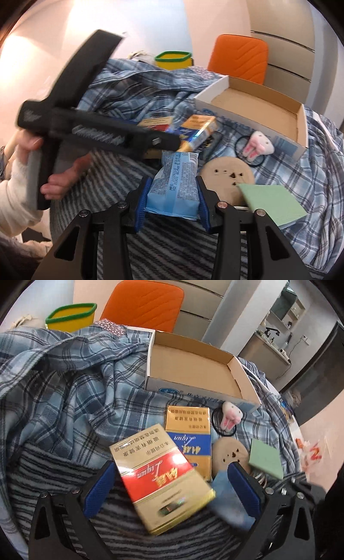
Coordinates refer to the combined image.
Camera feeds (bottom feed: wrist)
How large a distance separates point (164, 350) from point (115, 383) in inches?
6.57

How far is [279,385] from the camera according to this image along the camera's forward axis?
1418 millimetres

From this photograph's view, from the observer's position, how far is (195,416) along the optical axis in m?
0.16

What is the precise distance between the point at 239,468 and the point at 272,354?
1655mm

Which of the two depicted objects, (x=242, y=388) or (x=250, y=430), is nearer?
(x=250, y=430)

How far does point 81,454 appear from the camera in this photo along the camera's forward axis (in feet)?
0.43

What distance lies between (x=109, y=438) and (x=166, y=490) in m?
0.09

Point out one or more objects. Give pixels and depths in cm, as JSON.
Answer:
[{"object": "red carton", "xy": [161, 487], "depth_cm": 9.4}]

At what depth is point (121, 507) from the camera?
114mm

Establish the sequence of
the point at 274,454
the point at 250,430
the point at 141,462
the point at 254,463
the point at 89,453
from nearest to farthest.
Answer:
1. the point at 141,462
2. the point at 89,453
3. the point at 254,463
4. the point at 274,454
5. the point at 250,430

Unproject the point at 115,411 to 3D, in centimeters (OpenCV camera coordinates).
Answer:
(-7.6, -1.7, 16.9)

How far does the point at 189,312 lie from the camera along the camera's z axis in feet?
2.37

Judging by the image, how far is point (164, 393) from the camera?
19.2 centimetres

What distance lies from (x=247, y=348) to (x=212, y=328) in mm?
461

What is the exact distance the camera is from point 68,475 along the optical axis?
0.11 metres

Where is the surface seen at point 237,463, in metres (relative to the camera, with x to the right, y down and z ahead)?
(0.056, 0.034, 0.099)

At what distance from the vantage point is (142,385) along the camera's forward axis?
0.21 metres

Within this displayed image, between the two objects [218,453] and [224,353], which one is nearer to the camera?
[218,453]
